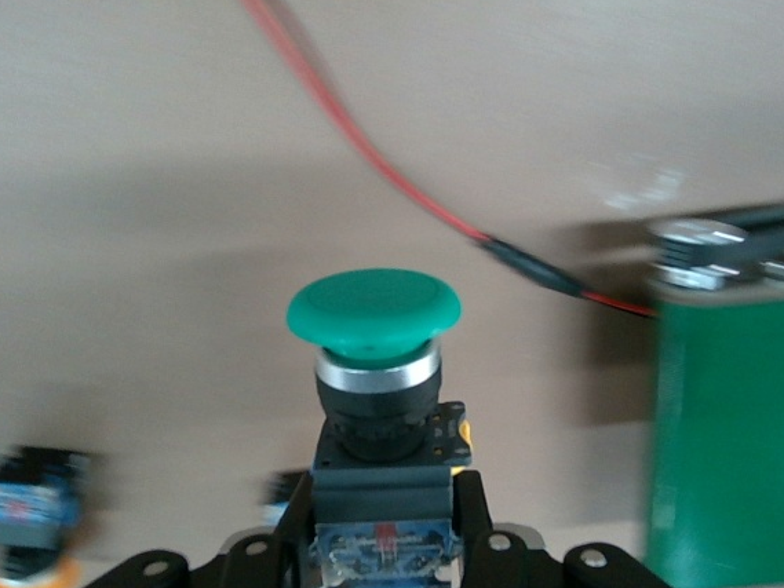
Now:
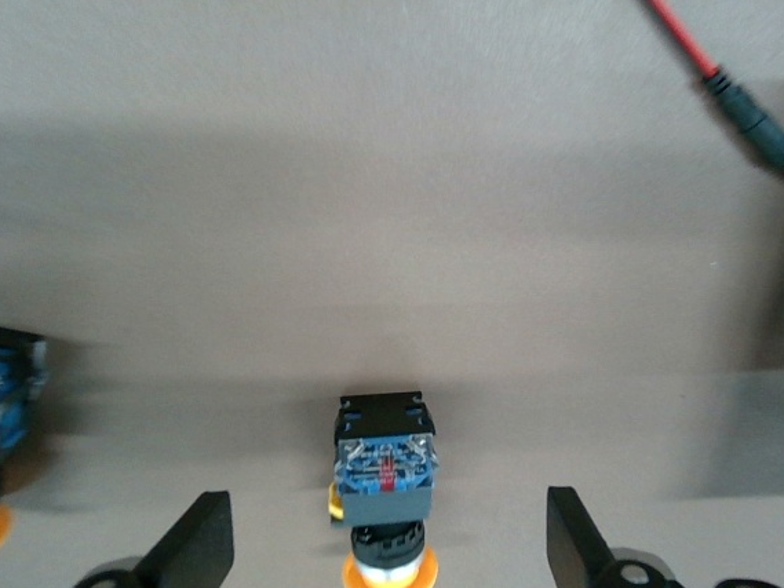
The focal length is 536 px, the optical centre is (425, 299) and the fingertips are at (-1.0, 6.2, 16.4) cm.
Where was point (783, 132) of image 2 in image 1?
[548, 265]
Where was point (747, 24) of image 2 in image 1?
[506, 198]
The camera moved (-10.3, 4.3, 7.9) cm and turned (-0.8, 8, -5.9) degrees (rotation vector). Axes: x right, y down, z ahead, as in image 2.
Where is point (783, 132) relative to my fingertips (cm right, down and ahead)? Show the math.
Same point in image 1: (548, 265)
Lens distortion: small
Without the rotation = (548, 265) rotated by (0.8, -8, 5.9) degrees = (475, 267)
Parallax in x = 475 - 783 = -308 px
Pixels from centre = 475 - 425 = 50 px
Depth = (focal length × move right - pixels from centre × move ahead) / parallax = (536 × (-10.3) - 50 × 7.9) / (-308) = (-5520.8 - 395) / (-308) = -5915.8 / (-308) = 19.2 cm
Right of the camera ≈ 13.0 cm
Down from the camera ≈ -6.0 cm
From the fingertips = (right, down, depth) - fingertips = (13.0, -6.0, 19.2) - (-1.0, 6.2, 16.4) = (14.0, -12.2, 2.8) cm
If I closed now, would that point be between the fingertips? no
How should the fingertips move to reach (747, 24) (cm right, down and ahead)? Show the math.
Same point in image 1: (506, 198)
Lens distortion: small
Without the rotation = (506, 198) rotated by (0.8, -8, 5.9) degrees = (441, 197)
Parallax in x = 441 - 747 = -306 px
Pixels from centre = 441 - 425 = 16 px
Depth = (focal length × move right - pixels from centre × move ahead) / parallax = (536 × (-10.3) - 16 × 7.9) / (-306) = (-5520.8 - 126.4) / (-306) = -5647.2 / (-306) = 18.5 cm
Right of the camera = (x - centre x) × depth / focal length = (747 - 425) × 18.5 / 536 = 11.1 cm
Down from the camera = (y - centre y) × depth / focal length = (24 - 299) × 18.5 / 536 = -9.5 cm
From the fingertips = (right, down, depth) - fingertips = (11.1, -9.5, 18.5) - (-1.0, 6.2, 16.4) = (12.1, -15.7, 2.1) cm
If I closed now, would that point be between the fingertips? no
